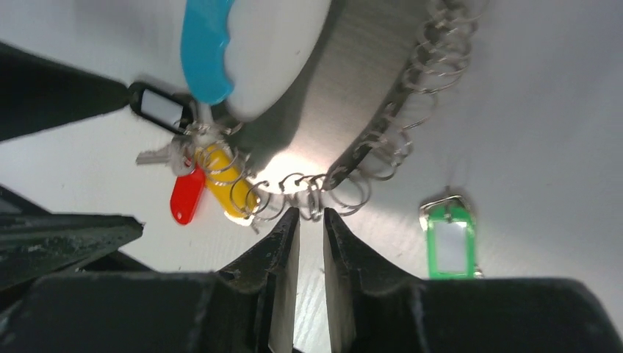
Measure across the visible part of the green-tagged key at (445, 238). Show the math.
True span ≈ 2.2 cm
Edge pixels: (426, 242), (474, 234)
Span in the image = √((474 - 426)² + (242 - 234)²) = 49 px
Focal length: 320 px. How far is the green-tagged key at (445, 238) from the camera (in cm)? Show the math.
Depth = focal length · true span / span in the image = 320 · 2.2 / 49 = 14.4 cm
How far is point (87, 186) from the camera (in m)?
0.23
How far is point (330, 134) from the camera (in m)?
0.16
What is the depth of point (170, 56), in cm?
17.8
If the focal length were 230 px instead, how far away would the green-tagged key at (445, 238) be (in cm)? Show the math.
Depth = focal length · true span / span in the image = 230 · 2.2 / 49 = 10.3 cm
